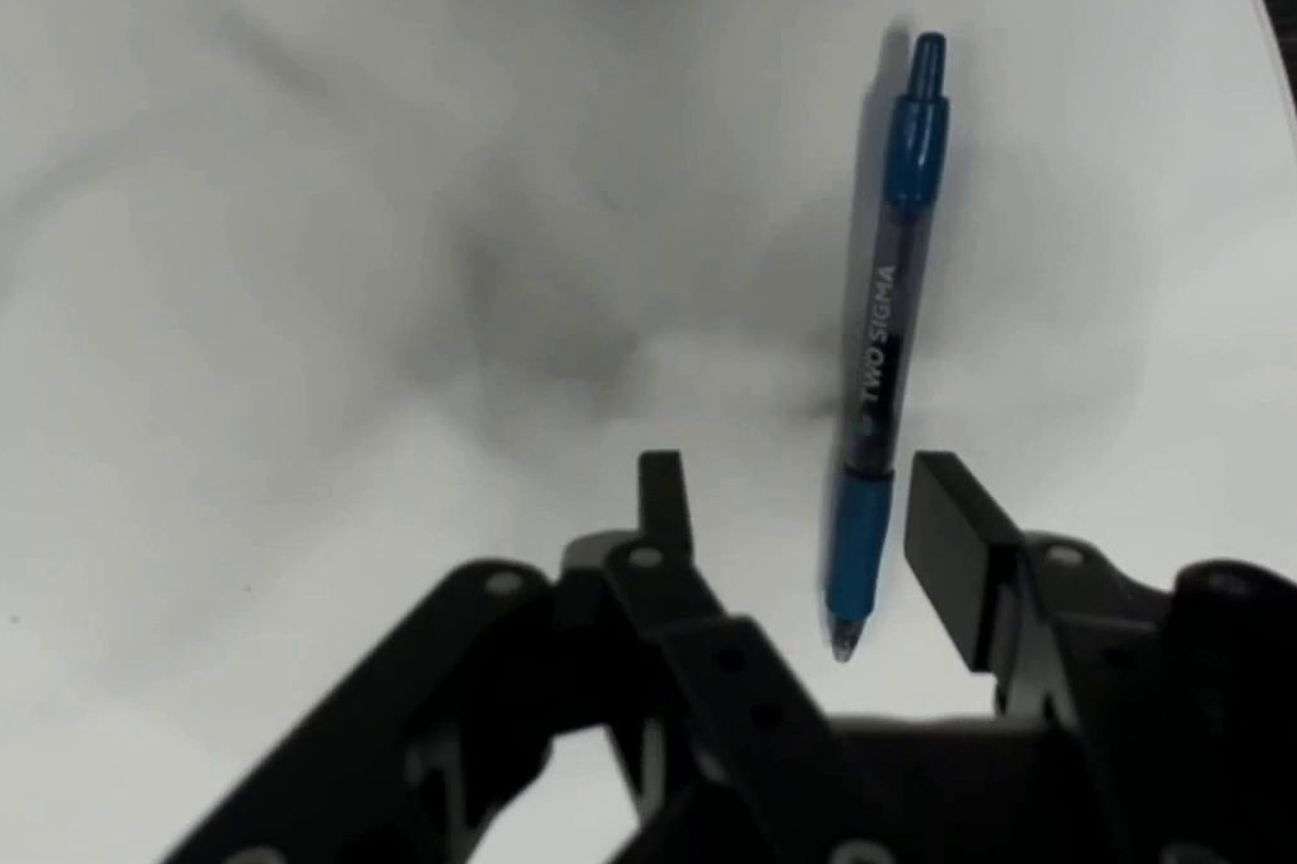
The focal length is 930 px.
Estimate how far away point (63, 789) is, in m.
0.238
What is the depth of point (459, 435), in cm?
20.4
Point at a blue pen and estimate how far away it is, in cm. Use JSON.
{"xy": [915, 152], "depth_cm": 18.1}
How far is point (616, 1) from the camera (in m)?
0.171
